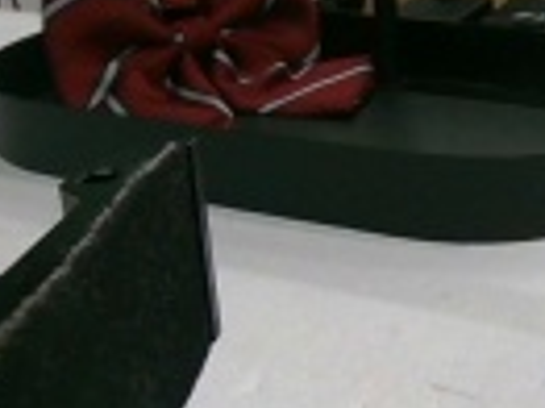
- Locate the bow and estimate the distance from the camera (cm).
- (201, 47), 40.0 centimetres
- Do you have the tray in sight? Answer yes or no.
- yes
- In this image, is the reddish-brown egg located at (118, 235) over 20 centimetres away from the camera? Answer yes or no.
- no reddish-brown egg in this image
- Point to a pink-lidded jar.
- not in the image
